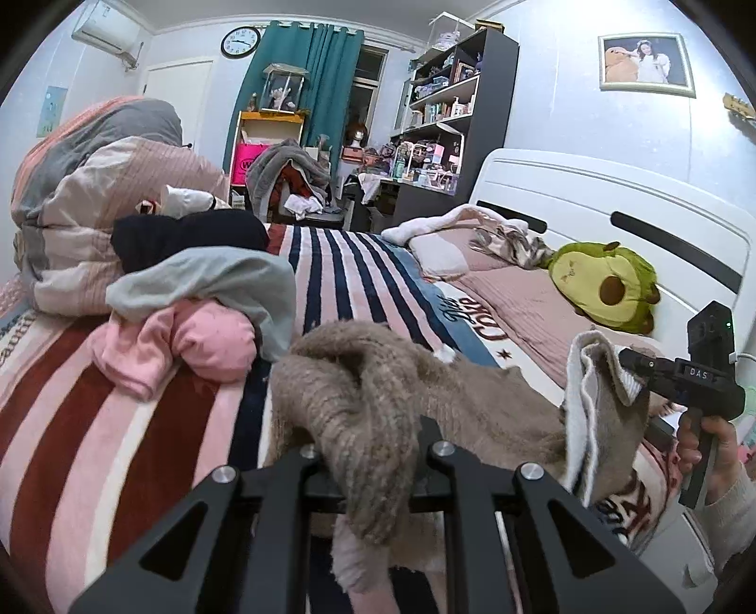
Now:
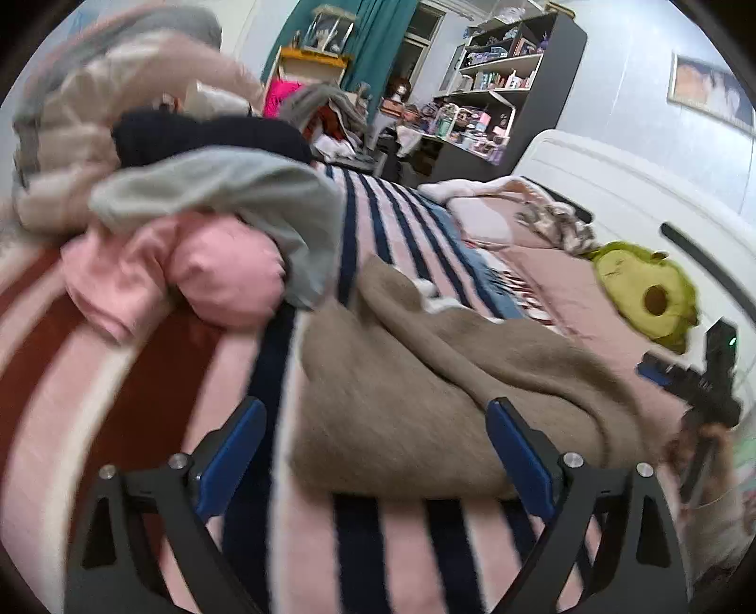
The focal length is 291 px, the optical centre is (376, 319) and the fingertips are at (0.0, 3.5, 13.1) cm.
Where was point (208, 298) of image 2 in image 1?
[203, 362]
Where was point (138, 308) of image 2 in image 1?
[154, 373]
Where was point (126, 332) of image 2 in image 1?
[148, 390]
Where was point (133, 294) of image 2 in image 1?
[149, 363]
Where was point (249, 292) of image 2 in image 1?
[231, 354]
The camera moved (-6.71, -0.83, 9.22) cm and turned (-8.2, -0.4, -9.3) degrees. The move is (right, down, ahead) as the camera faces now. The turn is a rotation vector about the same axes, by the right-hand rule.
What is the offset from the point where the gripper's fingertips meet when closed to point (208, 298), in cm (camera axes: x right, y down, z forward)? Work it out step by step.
In image 1: (203, 362)
Lens distortion: too large to triangulate
Depth: about 22.6 cm
Right of the camera: about -14.8 cm
Down from the camera: about -1.8 cm
From the fingertips = (right, down, depth) - fingertips = (-14.8, -1.8, 22.6) - (0.0, 3.5, 13.1) = (-14.8, -5.3, 9.5) cm
Would closing now pinch that exact spot? no
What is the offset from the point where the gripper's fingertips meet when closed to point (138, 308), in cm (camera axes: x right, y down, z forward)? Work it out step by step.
In image 1: (154, 373)
Lens distortion: too large to triangulate
Depth: about 18.9 cm
Right of the camera: about -20.6 cm
Down from the camera: about -1.0 cm
From the fingertips = (right, down, depth) - fingertips = (-20.6, -1.0, 18.9) - (0.0, 3.5, 13.1) = (-20.6, -4.5, 5.8) cm
Would closing now pinch that exact spot? no
